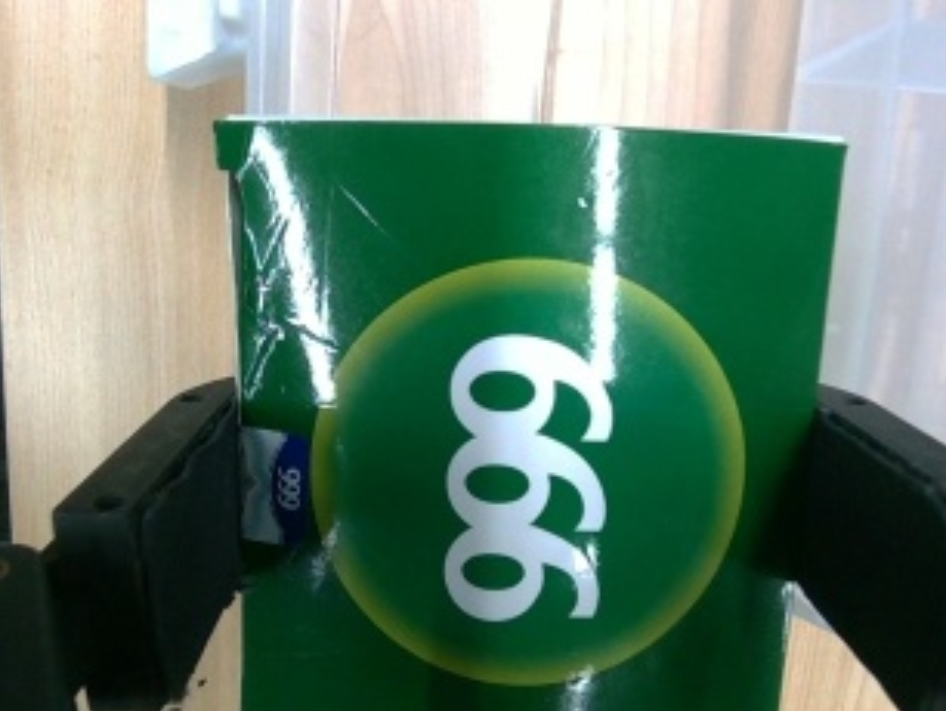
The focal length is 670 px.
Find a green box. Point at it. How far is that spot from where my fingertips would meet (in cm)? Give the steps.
Where the fingertips would meet: at (503, 409), depth ≈ 11.2 cm
Green box: at (524, 310), depth ≈ 8.1 cm
Ahead = object depth - fingertip depth = 8.1 - 11.2 = -3.1 cm
Right of the fingertips ≈ 0.0 cm
Down from the fingertips ≈ -1.4 cm
Total distance = sqrt(ahead^2 + right^2 + down^2) = sqrt((-3.1)^2 + 0.0^2 + (-1.4)^2) = 3.4 cm
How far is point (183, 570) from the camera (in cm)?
7.3
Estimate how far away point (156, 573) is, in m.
0.067
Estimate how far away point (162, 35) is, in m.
0.180
